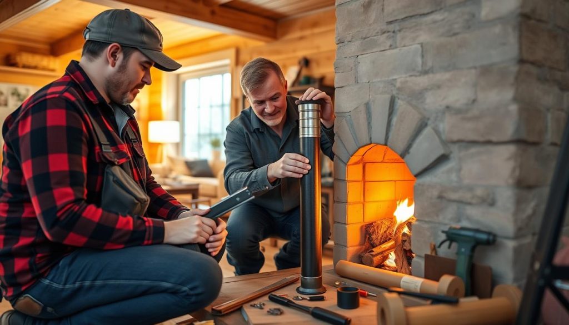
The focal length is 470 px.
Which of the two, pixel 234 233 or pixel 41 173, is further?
pixel 234 233

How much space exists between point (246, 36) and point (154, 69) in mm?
2917

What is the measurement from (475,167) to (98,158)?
121 centimetres

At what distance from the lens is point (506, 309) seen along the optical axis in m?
1.37

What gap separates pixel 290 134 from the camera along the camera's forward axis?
2324 mm

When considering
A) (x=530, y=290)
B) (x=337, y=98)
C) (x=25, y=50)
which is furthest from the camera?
(x=25, y=50)

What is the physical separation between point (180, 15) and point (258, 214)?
2.80 m

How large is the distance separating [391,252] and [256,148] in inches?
31.6

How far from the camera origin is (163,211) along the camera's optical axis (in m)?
1.91

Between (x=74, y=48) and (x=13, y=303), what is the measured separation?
223 inches

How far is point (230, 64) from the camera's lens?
6184mm

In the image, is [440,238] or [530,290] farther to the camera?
[440,238]

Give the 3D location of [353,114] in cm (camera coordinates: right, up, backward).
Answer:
(29, 20, -198)

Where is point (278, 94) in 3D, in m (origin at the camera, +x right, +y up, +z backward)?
(-0.03, 0.31, -2.19)

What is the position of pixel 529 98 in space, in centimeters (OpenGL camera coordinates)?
(76, 20, -147)

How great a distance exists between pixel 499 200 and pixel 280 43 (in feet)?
14.4

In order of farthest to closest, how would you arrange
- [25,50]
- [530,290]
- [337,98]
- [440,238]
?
1. [25,50]
2. [337,98]
3. [440,238]
4. [530,290]

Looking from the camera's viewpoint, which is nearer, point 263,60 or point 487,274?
point 487,274

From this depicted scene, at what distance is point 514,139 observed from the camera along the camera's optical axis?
142 cm

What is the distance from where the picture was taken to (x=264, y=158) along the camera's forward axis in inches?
91.6

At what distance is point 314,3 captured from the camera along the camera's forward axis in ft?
15.8

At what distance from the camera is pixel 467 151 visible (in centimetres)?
156

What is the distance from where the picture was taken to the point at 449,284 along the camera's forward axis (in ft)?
4.72
